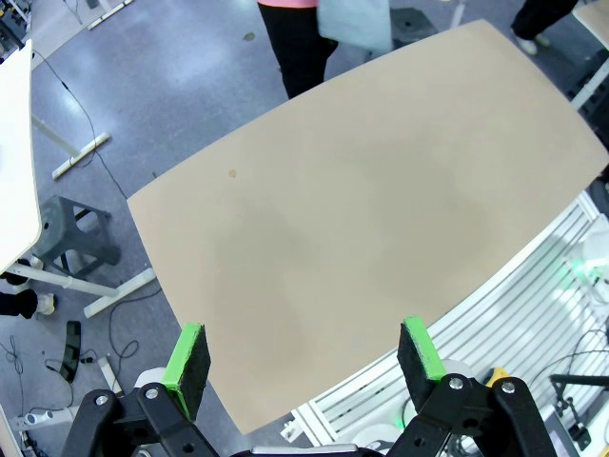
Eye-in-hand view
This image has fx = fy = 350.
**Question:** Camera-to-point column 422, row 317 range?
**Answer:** around 0.638 m

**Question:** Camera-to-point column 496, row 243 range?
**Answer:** around 0.665 m

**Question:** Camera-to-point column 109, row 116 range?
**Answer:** around 1.961 m

